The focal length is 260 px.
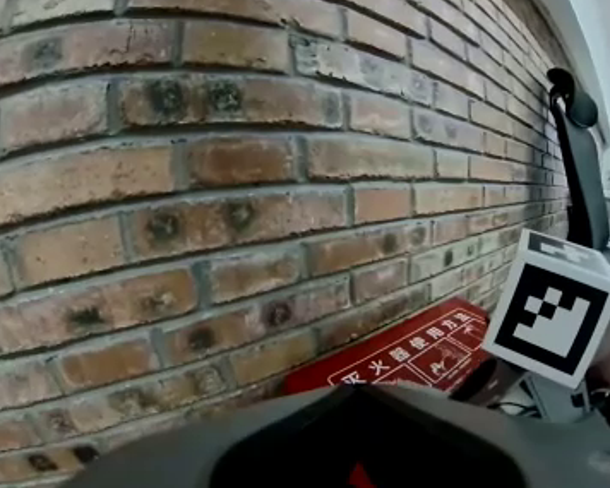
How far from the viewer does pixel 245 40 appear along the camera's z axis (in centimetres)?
23.5

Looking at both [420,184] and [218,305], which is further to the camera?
[420,184]

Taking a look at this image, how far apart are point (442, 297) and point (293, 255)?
1.144 feet

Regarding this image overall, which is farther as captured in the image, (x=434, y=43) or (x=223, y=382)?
(x=434, y=43)

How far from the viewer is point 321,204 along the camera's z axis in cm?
30.8

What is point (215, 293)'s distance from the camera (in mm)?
270

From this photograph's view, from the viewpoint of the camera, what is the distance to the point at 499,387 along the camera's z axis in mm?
128

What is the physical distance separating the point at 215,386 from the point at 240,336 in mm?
72

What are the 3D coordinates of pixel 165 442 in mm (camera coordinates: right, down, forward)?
(-43, 56, 61)

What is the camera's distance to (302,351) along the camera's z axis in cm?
33.4

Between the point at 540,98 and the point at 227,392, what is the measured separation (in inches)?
45.37

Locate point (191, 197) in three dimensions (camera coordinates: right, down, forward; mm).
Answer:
(-110, -45, 244)

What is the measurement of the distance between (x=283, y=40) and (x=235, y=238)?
0.224 metres

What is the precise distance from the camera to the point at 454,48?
37.1cm

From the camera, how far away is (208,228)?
256 millimetres

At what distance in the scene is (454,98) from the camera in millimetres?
389

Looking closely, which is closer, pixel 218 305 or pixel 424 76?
pixel 218 305

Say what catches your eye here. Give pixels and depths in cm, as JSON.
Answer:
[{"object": "box", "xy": [396, 351], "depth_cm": 31.5}]
